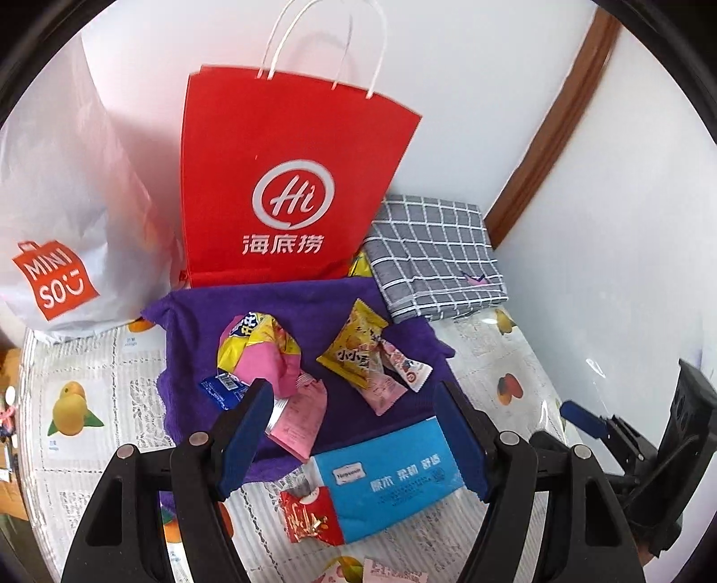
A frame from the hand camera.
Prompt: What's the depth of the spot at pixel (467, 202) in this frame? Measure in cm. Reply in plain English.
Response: Along the camera's viewing axis, the spot at pixel (467, 202) is 58 cm out.

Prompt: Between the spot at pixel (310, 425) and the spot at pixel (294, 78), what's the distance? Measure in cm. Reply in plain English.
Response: Measured point to point, the spot at pixel (310, 425) and the spot at pixel (294, 78) are 30 cm apart.

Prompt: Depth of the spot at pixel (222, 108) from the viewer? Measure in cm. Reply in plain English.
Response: From the lens, the spot at pixel (222, 108) is about 15 cm away.

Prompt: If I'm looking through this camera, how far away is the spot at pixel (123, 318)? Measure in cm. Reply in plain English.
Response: From the look of it, the spot at pixel (123, 318) is 24 cm from the camera.

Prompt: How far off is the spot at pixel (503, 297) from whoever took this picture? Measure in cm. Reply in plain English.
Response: The camera sees the spot at pixel (503, 297) at a depth of 52 cm.

